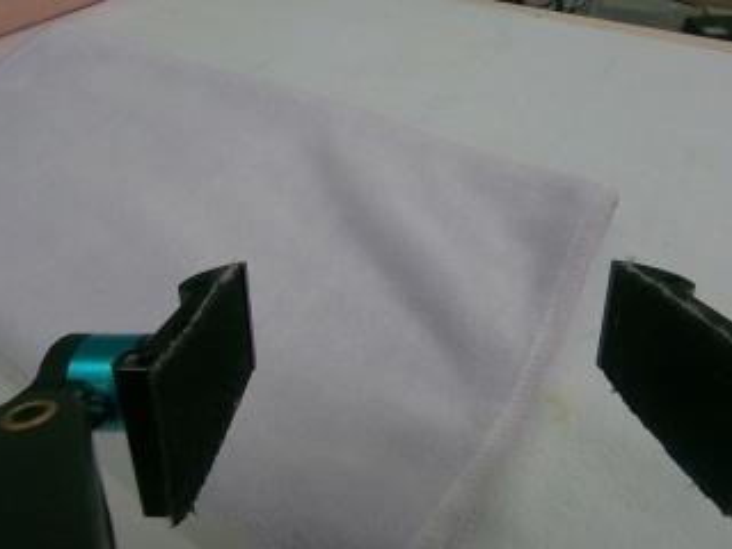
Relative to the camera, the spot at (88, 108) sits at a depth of 0.310m.
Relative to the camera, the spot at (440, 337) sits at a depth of 0.178m.
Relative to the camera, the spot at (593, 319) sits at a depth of 0.180m.
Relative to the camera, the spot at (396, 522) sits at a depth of 0.136m.
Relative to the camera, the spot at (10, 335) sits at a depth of 0.189m.
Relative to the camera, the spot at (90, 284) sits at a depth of 0.205m.
